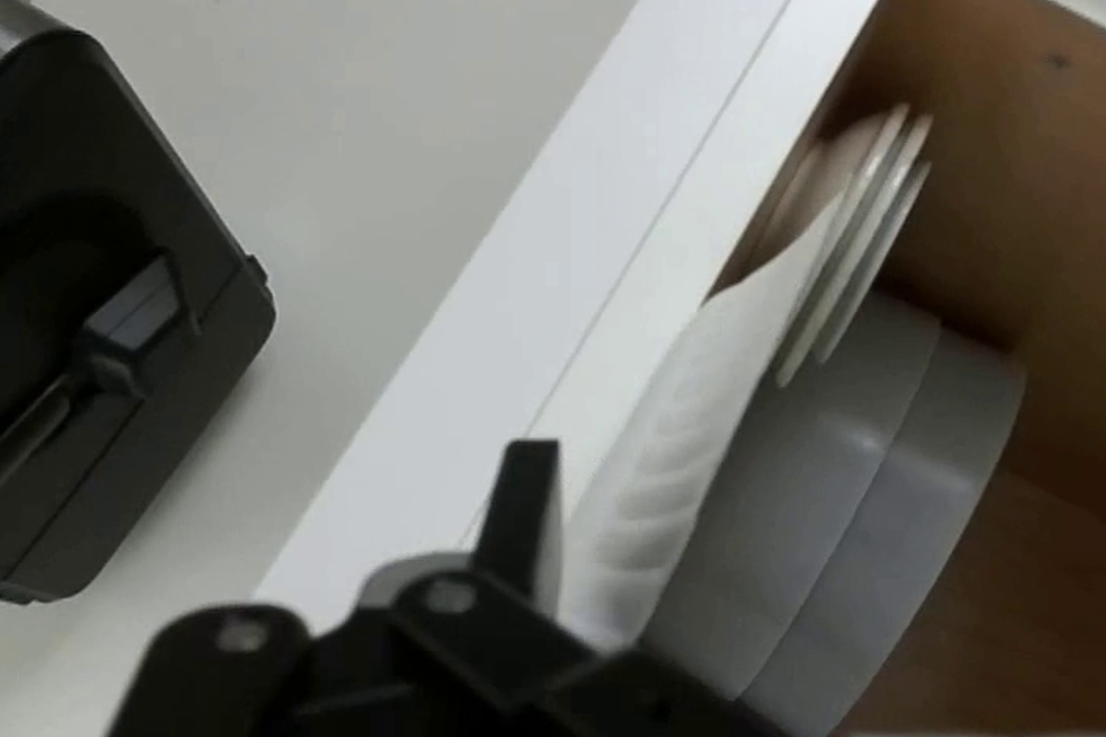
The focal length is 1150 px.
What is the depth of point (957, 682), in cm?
56.4
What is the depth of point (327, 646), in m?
0.114
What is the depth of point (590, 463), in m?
0.246
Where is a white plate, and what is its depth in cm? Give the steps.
Pixel: (907, 174)
Endpoints: (834, 350), (930, 118)
Size in pixels = √((930 - 834)² + (350 - 118)²) = 251 px
Real size ≈ 6.9 cm
Depth = focal length × real size / size in pixels = 1150 × 6.9 / 251 = 31.6 cm
